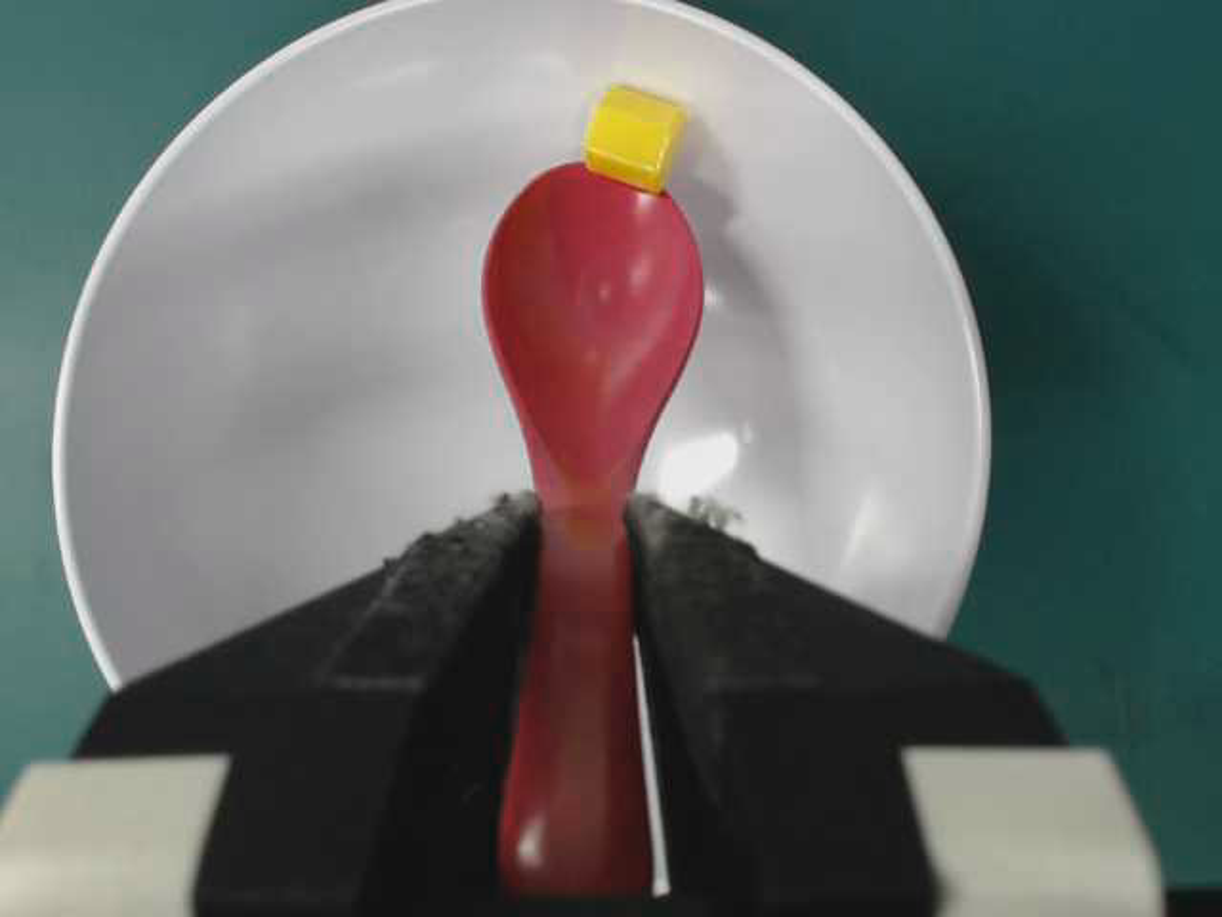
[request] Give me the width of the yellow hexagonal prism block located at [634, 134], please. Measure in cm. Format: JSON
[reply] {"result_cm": 1.4}
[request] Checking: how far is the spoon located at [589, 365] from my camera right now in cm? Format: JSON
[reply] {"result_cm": 18.4}
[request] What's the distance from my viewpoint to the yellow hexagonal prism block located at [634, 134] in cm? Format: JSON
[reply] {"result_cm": 19.8}
